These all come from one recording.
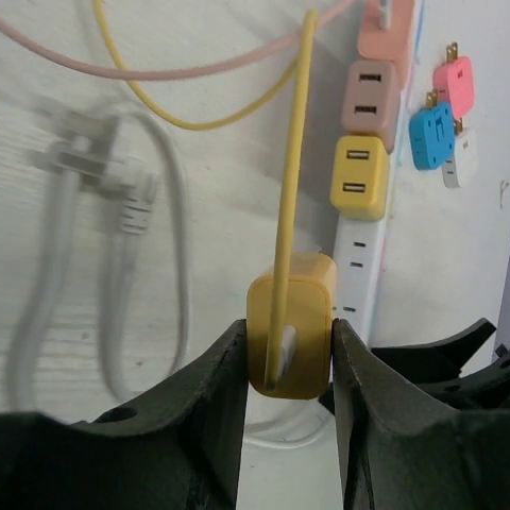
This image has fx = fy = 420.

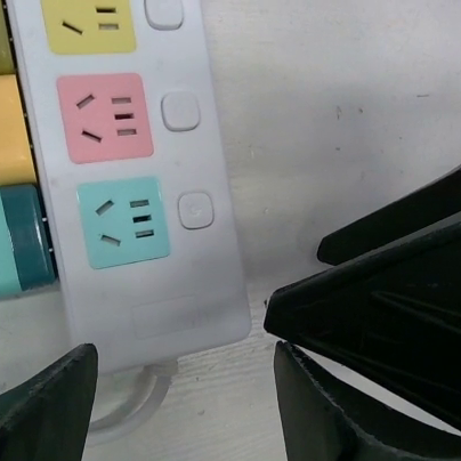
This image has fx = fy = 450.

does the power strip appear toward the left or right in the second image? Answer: left
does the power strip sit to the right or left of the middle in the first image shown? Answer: right
